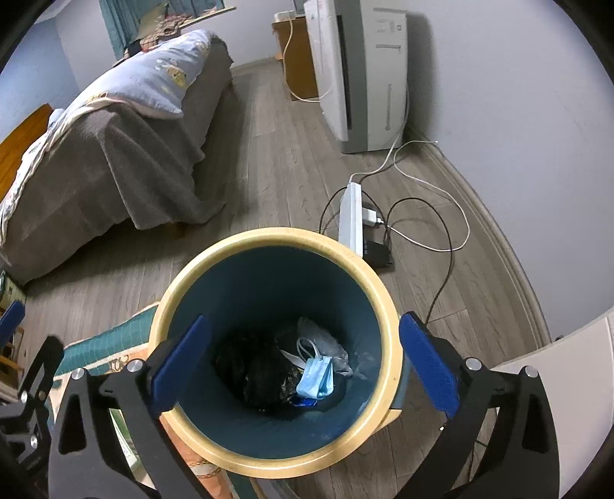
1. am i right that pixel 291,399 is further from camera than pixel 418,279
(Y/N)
N
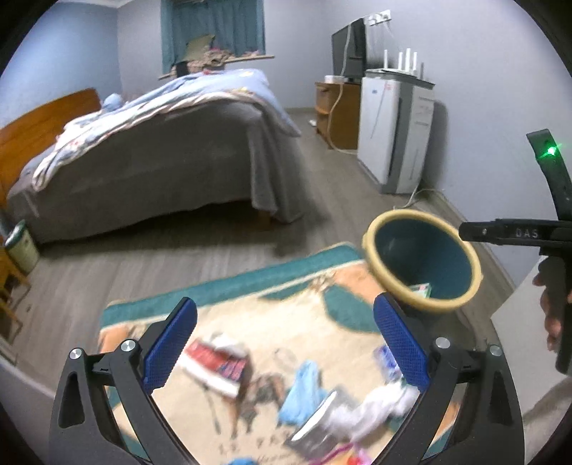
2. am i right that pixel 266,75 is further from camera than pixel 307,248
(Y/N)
Y
